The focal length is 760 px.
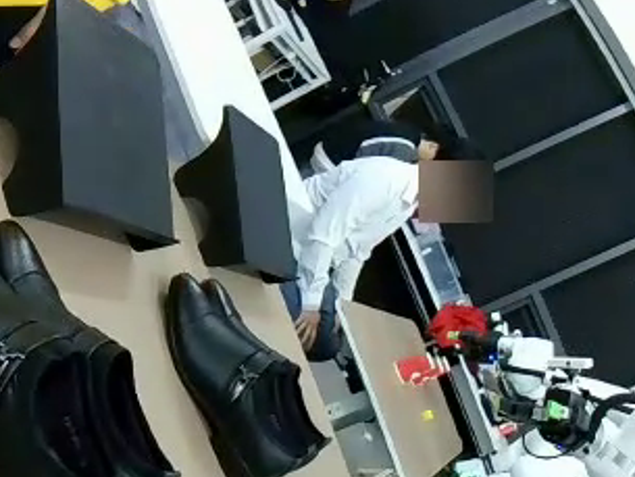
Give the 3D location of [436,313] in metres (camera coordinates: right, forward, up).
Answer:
(0.744, 4.665, -0.456)

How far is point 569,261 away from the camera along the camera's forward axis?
182.32 inches

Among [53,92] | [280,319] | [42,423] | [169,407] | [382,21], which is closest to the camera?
[42,423]

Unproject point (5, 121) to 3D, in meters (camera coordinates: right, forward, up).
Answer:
(-0.317, 0.728, 0.127)

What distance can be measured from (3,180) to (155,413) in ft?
0.94

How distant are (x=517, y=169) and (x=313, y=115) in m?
1.51

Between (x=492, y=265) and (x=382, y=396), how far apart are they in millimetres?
2872

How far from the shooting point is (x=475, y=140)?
16.305 ft

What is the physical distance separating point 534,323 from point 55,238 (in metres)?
4.32

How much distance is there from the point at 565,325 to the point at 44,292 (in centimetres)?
442.4

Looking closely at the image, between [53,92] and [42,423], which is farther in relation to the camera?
[53,92]

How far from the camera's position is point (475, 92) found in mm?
5001

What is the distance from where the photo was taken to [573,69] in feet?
15.54

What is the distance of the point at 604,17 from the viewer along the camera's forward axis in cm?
449.6

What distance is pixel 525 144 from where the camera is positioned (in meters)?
4.83

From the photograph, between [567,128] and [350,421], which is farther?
[567,128]

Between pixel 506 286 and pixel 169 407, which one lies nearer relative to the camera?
pixel 169 407

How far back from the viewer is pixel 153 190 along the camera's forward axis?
0.83 m

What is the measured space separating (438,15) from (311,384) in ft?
14.39

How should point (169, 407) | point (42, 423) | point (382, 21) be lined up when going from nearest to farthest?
point (42, 423) → point (169, 407) → point (382, 21)

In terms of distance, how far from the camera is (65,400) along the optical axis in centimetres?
49.0

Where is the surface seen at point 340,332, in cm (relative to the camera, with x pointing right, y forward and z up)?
(7.2, 231.8, -28.7)

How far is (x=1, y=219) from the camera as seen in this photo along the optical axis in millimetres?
657
